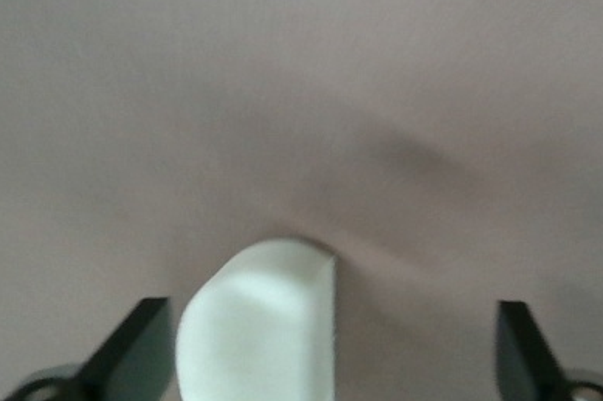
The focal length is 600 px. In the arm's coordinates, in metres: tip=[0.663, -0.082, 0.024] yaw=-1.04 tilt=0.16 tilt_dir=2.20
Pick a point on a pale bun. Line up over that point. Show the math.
Pale bun: pixel (256, 356)
Where the gripper would land: (350, 301)
Offset right in the picture ≈ -0.021 m
Offset up in the picture ≈ -0.005 m
Picture right, in the arm's axes = (cos(yaw), sin(yaw)) = (cos(-1.04), sin(-1.04)) = (0.506, -0.862)
Picture up, in the arm's axes = (-sin(yaw), cos(yaw)) = (0.862, 0.506)
Move = offset right * picture right + offset up * picture up = -0.021 * (0.506, -0.862) + (-0.005) * (0.862, 0.506) = (-0.015, 0.016) m
New position = tip + move = (0.663, -0.082) + (-0.015, 0.016) = (0.648, -0.066) m
Distance to move = sqrt((-0.015)^2 + 0.016^2) = 0.022 m
Lined up already (within 0.02 m)? 0.022 >= 0.02, so no
